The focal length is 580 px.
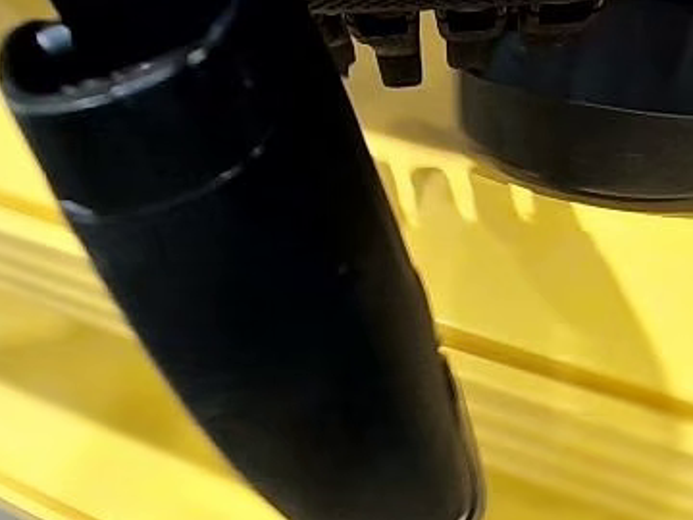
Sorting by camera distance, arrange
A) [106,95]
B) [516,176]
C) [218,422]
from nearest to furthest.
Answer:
[106,95]
[218,422]
[516,176]

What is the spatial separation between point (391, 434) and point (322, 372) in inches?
0.62

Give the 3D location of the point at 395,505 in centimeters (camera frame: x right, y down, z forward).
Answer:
(0.7, 3.5, 8.6)

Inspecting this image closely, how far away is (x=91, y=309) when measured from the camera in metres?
0.205

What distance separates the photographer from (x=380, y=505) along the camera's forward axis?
0.085m

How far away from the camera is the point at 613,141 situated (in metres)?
0.172

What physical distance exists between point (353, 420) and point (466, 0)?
0.185 ft

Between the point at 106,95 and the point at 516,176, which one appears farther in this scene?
the point at 516,176

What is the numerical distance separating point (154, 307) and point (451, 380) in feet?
0.144

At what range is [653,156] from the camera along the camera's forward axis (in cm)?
16.8

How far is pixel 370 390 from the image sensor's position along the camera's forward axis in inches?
2.83

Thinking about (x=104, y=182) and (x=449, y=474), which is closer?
(x=104, y=182)

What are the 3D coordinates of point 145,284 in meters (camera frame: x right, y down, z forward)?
(-0.020, 0.002, 0.061)

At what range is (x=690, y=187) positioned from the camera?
0.558 ft

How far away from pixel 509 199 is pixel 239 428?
14.1 centimetres

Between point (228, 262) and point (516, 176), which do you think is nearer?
point (228, 262)

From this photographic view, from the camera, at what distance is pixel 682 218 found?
6.83 inches

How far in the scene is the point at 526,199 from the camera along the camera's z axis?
189 mm

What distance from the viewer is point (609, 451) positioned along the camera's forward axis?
0.490 feet

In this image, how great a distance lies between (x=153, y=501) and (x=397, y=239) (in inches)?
20.18

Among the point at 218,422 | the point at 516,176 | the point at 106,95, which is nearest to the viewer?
the point at 106,95

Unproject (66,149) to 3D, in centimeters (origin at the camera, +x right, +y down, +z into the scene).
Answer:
(-2.4, -1.0, 5.2)
